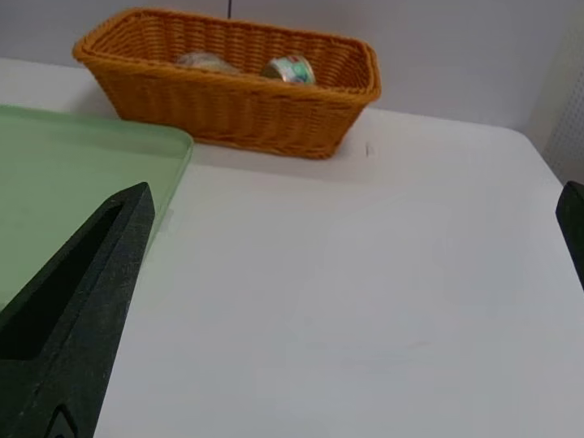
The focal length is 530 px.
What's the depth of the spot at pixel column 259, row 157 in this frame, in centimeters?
55 cm.
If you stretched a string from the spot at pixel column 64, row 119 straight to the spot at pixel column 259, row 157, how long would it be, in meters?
0.20 m.
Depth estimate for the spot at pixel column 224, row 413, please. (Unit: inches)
11 in.
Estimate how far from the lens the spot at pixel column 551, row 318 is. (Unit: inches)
15 in.
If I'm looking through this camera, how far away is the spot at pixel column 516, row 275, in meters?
0.43 m.
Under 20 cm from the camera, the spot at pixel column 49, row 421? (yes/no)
Yes.
